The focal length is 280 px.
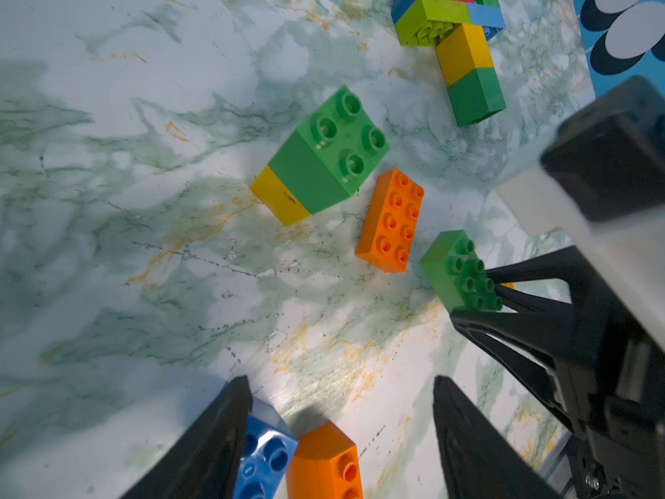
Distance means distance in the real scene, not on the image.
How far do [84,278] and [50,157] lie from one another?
0.171ft

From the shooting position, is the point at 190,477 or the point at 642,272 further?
the point at 642,272

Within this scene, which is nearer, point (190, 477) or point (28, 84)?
point (190, 477)

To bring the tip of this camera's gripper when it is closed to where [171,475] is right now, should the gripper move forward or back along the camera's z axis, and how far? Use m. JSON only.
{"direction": "back", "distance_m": 0.039}

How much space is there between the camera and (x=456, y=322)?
0.193 metres

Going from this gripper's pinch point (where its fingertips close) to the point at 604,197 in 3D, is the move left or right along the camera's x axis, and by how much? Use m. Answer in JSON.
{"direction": "right", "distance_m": 0.086}

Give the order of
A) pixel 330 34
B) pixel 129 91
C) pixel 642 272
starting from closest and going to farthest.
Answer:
pixel 642 272 < pixel 129 91 < pixel 330 34

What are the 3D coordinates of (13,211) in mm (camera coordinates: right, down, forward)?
(-132, -15, 117)

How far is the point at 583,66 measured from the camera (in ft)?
1.490

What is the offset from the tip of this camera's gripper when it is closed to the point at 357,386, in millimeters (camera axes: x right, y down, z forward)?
(16, 39, 92)

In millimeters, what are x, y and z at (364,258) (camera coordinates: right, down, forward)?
(23, 6, 196)

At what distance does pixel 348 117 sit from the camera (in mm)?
105

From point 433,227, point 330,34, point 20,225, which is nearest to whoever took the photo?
point 20,225

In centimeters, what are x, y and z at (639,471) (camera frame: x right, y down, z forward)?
(11.6, 7.9, 10.8)

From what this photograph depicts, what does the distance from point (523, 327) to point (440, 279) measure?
0.050 m

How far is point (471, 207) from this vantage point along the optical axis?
0.267m

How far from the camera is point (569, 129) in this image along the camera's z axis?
0.295 ft

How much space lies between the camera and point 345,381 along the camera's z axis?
0.609ft

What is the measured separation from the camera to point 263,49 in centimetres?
17.5

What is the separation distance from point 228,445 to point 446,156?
0.842 ft

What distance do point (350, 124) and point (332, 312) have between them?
114 millimetres

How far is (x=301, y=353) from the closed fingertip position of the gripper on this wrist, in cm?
7.9

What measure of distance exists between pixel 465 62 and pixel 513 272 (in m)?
0.184

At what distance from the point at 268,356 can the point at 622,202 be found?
165 mm

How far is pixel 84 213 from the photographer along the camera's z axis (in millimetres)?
128

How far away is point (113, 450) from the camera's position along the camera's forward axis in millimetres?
128
